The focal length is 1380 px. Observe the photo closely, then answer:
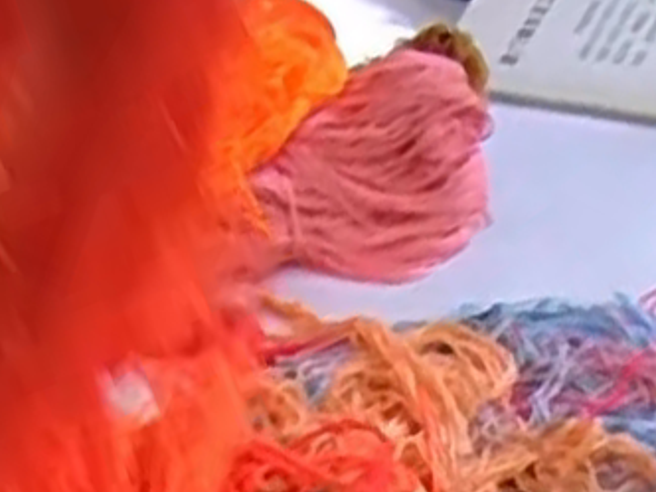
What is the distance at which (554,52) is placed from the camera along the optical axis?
0.966 meters

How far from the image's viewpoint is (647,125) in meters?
0.882

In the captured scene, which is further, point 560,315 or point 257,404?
point 560,315

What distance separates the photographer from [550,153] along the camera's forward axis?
2.777ft

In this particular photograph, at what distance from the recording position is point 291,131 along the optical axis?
78.1cm

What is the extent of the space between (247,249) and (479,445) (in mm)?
234

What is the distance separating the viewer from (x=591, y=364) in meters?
0.620

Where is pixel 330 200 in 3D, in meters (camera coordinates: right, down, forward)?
(0.002, -0.025, 0.769)

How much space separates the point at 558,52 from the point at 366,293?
1.022ft

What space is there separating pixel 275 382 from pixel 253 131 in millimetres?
199

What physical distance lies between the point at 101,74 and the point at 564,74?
0.687 metres

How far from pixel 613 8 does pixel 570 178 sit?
234mm

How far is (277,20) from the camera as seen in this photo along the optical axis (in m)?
0.849

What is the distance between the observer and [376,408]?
577 millimetres

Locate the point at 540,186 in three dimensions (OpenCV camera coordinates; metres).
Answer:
(0.124, -0.035, 0.799)

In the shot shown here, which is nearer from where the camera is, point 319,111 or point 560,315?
point 560,315

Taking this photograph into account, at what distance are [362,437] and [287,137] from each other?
26.9cm

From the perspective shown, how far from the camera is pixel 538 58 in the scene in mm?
969

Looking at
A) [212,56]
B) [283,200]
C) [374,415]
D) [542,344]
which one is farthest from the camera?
[283,200]

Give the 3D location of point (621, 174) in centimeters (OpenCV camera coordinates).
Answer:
(17.5, -4.2, 81.7)

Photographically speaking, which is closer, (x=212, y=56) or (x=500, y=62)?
(x=212, y=56)

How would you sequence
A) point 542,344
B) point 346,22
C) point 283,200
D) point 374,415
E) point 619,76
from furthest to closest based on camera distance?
point 346,22
point 619,76
point 283,200
point 542,344
point 374,415

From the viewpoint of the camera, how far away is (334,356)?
632mm
